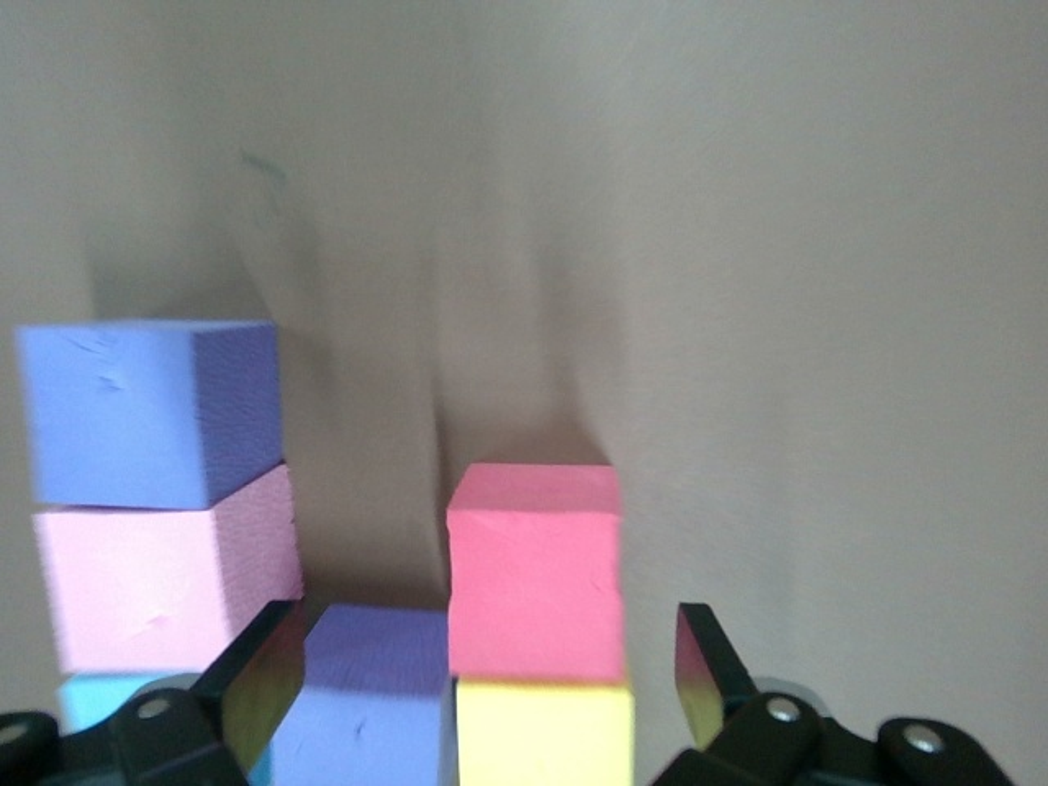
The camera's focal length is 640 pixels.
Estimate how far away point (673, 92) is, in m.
0.238
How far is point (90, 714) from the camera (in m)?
0.216
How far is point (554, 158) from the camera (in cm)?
24.4
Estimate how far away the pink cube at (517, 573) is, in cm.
20.6
